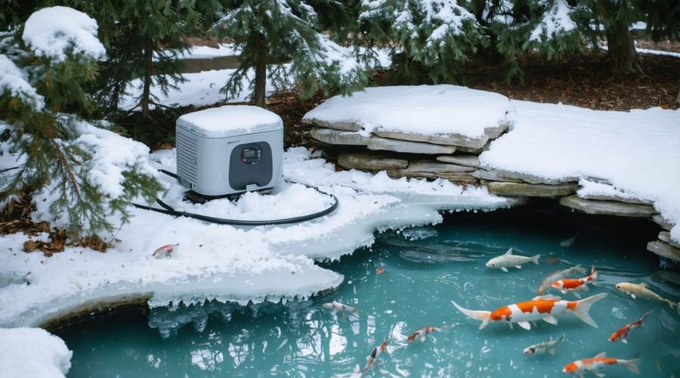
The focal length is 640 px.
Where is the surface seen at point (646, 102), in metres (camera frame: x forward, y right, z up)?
(8.08, 3.85, 1.09)

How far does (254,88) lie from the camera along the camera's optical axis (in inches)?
312

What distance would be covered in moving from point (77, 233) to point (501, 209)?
3953 millimetres

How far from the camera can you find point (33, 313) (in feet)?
13.5

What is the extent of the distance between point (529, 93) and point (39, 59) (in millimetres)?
6568

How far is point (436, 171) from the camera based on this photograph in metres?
6.55

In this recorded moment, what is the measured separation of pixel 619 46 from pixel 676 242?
15.7 ft

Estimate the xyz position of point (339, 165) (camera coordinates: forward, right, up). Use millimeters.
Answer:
(7000, -4, 259)

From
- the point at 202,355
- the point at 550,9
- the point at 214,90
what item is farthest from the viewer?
the point at 214,90

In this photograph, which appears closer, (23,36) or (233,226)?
(23,36)

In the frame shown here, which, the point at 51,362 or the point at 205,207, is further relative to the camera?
the point at 205,207

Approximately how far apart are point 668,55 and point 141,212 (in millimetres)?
9063

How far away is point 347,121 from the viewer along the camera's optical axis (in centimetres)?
667

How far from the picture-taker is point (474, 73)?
945cm

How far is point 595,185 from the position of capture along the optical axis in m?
5.65

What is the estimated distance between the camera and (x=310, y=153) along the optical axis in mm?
7391

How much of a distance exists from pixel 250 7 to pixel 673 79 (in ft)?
20.0

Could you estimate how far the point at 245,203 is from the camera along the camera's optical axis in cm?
568

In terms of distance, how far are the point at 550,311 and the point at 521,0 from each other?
15.9 feet

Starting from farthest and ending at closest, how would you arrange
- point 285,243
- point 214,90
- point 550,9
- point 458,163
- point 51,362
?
point 214,90 > point 550,9 > point 458,163 > point 285,243 > point 51,362

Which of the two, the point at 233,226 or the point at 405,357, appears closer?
the point at 405,357

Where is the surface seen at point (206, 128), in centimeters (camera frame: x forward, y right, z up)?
(546, -113, 51)

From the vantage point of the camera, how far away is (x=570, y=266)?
18.1 ft
